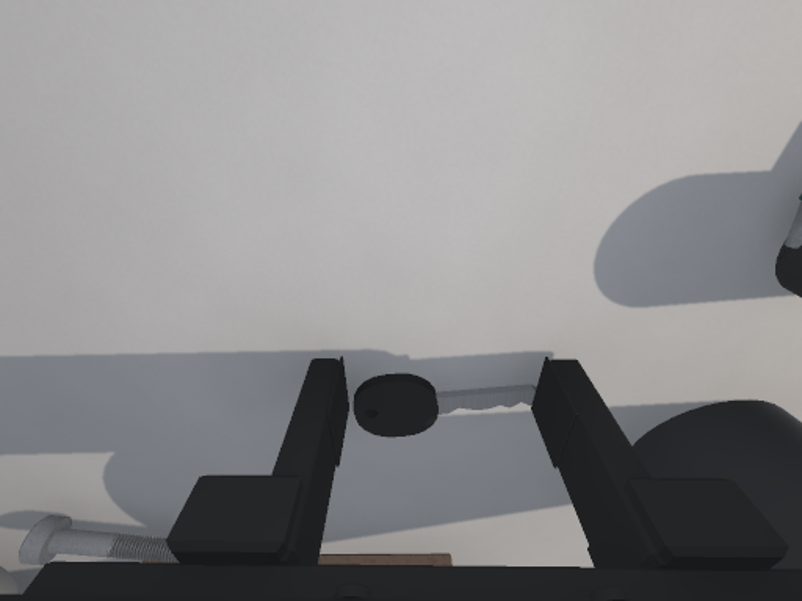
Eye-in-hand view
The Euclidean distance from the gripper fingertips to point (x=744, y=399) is 95 millimetres.
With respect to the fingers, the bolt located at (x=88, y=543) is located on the left.
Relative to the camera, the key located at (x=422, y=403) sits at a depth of 98 millimetres.
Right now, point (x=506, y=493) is 72 millimetres from the gripper tips.
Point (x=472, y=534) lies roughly 103 millimetres from the fingertips.
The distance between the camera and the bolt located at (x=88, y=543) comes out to 130 millimetres.
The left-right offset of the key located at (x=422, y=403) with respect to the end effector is 5 millimetres left.
